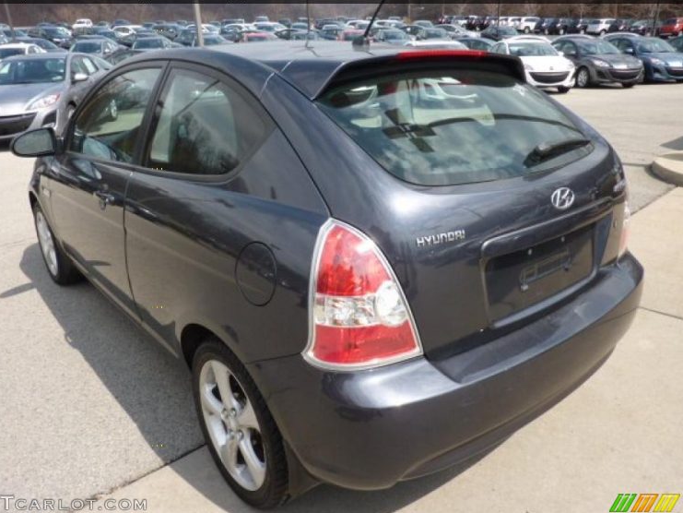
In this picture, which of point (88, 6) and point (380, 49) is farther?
point (88, 6)

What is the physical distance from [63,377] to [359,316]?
7.26ft

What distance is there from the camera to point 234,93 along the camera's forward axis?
2.27 meters

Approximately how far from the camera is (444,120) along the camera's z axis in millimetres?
2216

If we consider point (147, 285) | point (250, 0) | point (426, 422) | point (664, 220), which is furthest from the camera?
point (250, 0)

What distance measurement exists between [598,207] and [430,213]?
865mm

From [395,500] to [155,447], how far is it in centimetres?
113

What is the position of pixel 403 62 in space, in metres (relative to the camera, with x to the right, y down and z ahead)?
(0.24, -0.75, 2.25)

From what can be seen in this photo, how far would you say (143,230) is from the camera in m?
2.59

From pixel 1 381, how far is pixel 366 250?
2.53m

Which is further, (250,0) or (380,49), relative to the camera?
(250,0)

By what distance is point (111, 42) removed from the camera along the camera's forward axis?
83.5 feet

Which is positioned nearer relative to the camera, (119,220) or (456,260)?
(456,260)

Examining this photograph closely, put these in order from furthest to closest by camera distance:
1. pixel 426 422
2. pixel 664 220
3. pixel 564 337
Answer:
pixel 664 220 → pixel 564 337 → pixel 426 422

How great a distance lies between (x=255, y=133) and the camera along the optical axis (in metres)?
2.12

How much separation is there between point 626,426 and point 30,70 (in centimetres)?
1235

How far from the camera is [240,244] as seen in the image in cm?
200

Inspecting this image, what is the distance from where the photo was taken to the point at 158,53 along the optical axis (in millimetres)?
2854

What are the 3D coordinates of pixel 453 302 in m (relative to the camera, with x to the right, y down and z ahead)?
(0.36, 0.15, 1.87)

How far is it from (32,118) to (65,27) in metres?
52.1

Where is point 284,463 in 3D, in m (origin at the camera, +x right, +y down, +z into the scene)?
(-0.20, 0.74, 2.05)

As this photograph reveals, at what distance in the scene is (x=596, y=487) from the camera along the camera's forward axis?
2335mm

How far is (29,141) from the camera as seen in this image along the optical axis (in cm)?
358
